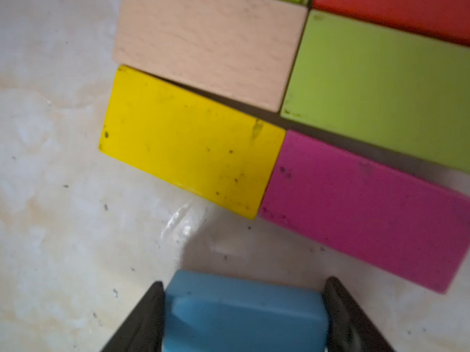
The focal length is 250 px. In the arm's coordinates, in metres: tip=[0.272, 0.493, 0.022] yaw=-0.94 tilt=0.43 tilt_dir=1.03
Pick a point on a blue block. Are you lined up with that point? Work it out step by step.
Blue block: pixel (244, 323)
Where the gripper would land: (237, 299)
Offset right in the image ≈ 0.004 m
Offset up in the image ≈ -0.003 m
Image right, in the arm's axes = (cos(yaw), sin(yaw)) = (cos(-0.94), sin(-0.94)) = (0.590, -0.808)
Image up, in the arm's axes = (-sin(yaw), cos(yaw)) = (0.808, 0.590)
Move = offset right × image right + offset up × image up = 0.004 × (0.590, -0.808) + (-0.003) × (0.808, 0.590) = (0.000, -0.005) m
Goal = tip + move = (0.272, 0.493) + (0.000, -0.005) = (0.272, 0.488) m
Distance to move = √(0.000² + (-0.005)²) = 0.005 m
Lined up (within 0.02 m)? 0.005 < 0.02, so yes
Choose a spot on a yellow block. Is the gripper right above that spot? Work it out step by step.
Yellow block: pixel (189, 140)
Where the gripper would land: (237, 299)
Offset right in the image ≈ -0.015 m
Offset up in the image ≈ 0.056 m
Image right, in the arm's axes = (cos(yaw), sin(yaw)) = (cos(-0.94), sin(-0.94)) = (0.590, -0.808)
Image up, in the arm's axes = (-sin(yaw), cos(yaw)) = (0.808, 0.590)
Move = offset right × image right + offset up × image up = -0.015 × (0.590, -0.808) + 0.056 × (0.808, 0.590) = (0.036, 0.045) m
Goal = tip + move = (0.272, 0.493) + (0.036, 0.045) = (0.308, 0.538) m
Distance to move = √(0.036² + 0.045²) = 0.058 m
Lined up (within 0.02 m)? 0.058 ≥ 0.02, so no
